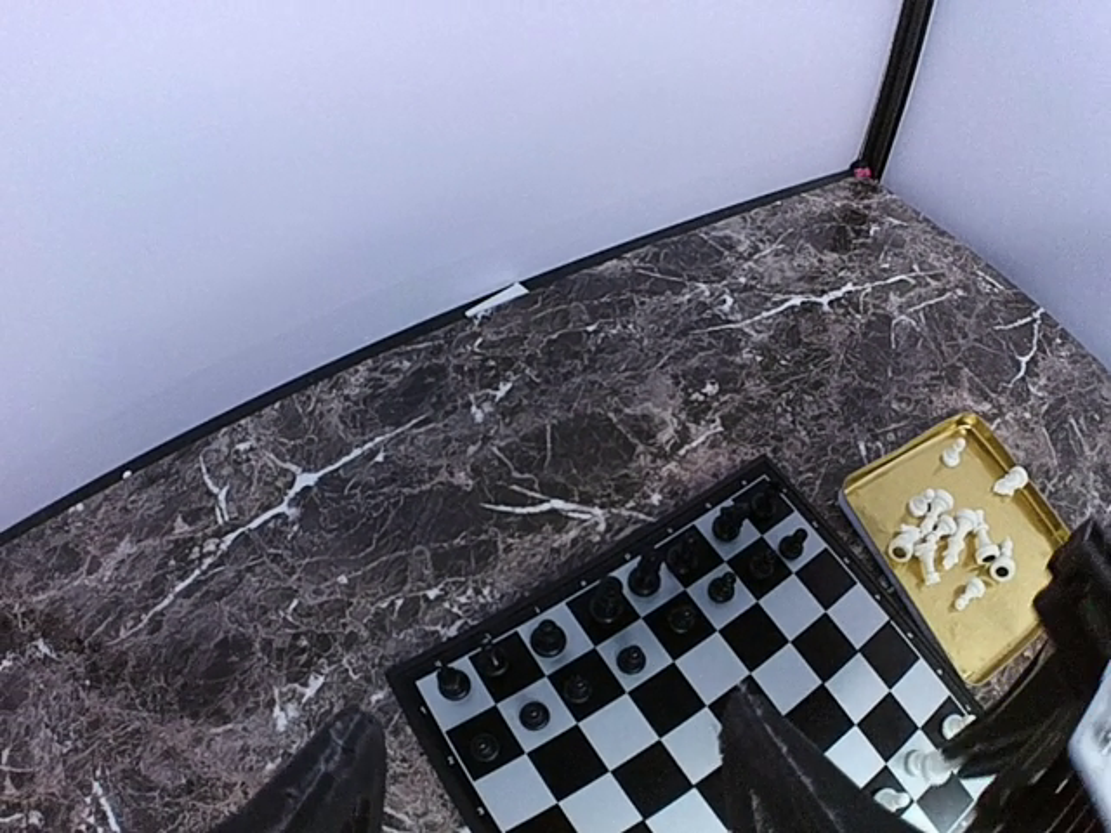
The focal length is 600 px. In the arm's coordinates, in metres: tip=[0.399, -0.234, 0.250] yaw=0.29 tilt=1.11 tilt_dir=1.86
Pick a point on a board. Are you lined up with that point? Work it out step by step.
Board: pixel (622, 759)
Going straight down, the gripper lands at: (552, 797)
Offset right in the picture ≈ 0.037 m
Offset up in the picture ≈ 0.020 m
Picture right, in the arm's axes = (cos(yaw), sin(yaw)) = (cos(0.29), sin(0.29)) = (0.958, 0.286)
Picture up, in the arm's axes = (-sin(yaw), cos(yaw)) = (-0.286, 0.958)
Move = offset right · picture right + offset up · picture up = 0.037 · (0.958, 0.286) + 0.020 · (-0.286, 0.958) = (0.030, 0.030) m
Goal = tip + move = (0.399, -0.234) + (0.030, 0.030) = (0.429, -0.204) m
Distance to move = √(0.030² + 0.030²) = 0.042 m
Lined up (within 0.02 m)? 0.042 ≥ 0.02, so no
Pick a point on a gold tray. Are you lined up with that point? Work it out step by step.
Gold tray: pixel (981, 637)
Going straight down, the gripper lands at: (552, 797)
Offset right in the picture ≈ 0.292 m
Offset up in the picture ≈ 0.061 m
Picture right, in the arm's axes = (cos(yaw), sin(yaw)) = (cos(0.29), sin(0.29)) = (0.958, 0.286)
Picture up, in the arm's axes = (-sin(yaw), cos(yaw)) = (-0.286, 0.958)
Move = offset right · picture right + offset up · picture up = 0.292 · (0.958, 0.286) + 0.061 · (-0.286, 0.958) = (0.262, 0.142) m
Goal = tip + move = (0.399, -0.234) + (0.262, 0.142) = (0.661, -0.092) m
Distance to move = √(0.262² + 0.142²) = 0.298 m
Lined up (within 0.02 m)? 0.298 ≥ 0.02, so no
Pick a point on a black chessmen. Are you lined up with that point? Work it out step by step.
Black chessmen: pixel (453, 681)
Going straight down, the gripper lands at: (552, 797)
Offset right in the picture ≈ -0.050 m
Offset up in the picture ≈ 0.061 m
Picture right, in the arm's axes = (cos(yaw), sin(yaw)) = (cos(0.29), sin(0.29)) = (0.958, 0.286)
Picture up, in the arm's axes = (-sin(yaw), cos(yaw)) = (-0.286, 0.958)
Move = offset right · picture right + offset up · picture up = -0.050 · (0.958, 0.286) + 0.061 · (-0.286, 0.958) = (-0.065, 0.044) m
Goal = tip + move = (0.399, -0.234) + (-0.065, 0.044) = (0.334, -0.190) m
Distance to move = √((-0.065)² + 0.044²) = 0.078 m
Lined up (within 0.02 m)? 0.078 ≥ 0.02, so no
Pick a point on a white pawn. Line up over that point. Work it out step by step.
White pawn: pixel (950, 455)
Going straight down, the gripper lands at: (552, 797)
Offset right in the picture ≈ 0.315 m
Offset up in the picture ≈ 0.206 m
Picture right, in the arm's axes = (cos(yaw), sin(yaw)) = (cos(0.29), sin(0.29)) = (0.958, 0.286)
Picture up, in the arm's axes = (-sin(yaw), cos(yaw)) = (-0.286, 0.958)
Move = offset right · picture right + offset up · picture up = 0.315 · (0.958, 0.286) + 0.206 · (-0.286, 0.958) = (0.243, 0.287) m
Goal = tip + move = (0.399, -0.234) + (0.243, 0.287) = (0.642, 0.053) m
Distance to move = √(0.243² + 0.287²) = 0.376 m
Lined up already (within 0.02 m)? 0.376 ≥ 0.02, so no
